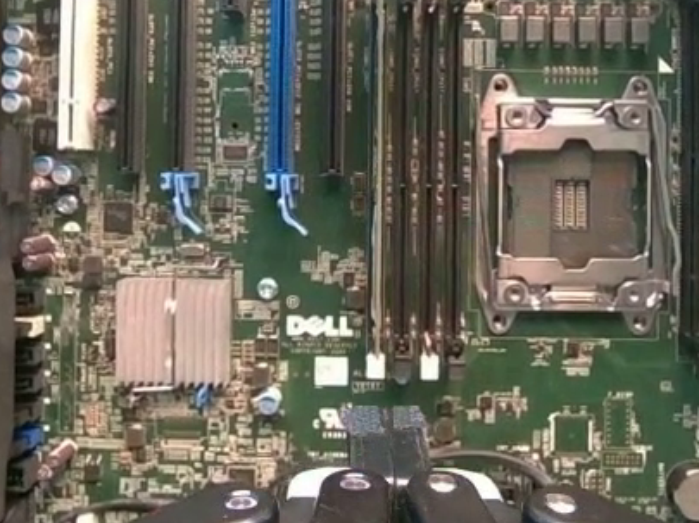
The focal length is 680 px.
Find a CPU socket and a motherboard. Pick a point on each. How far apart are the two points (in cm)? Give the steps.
CPU socket: at (570, 218), depth ≈ 27.4 cm
Motherboard: at (416, 123), depth ≈ 27.7 cm
Gap across the image ≈ 7.3 cm
Depth gap = 27.7 - 27.4 = 0.3 cm
Straight-line distance = √(gap across the image² + depth gap²) = √(7.3² + 0.3²) = 7.3 cm
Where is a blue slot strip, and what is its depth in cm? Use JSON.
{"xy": [282, 182], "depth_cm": 26.5}
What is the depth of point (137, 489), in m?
0.28
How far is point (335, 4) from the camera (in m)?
0.27
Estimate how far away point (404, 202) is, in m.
0.28
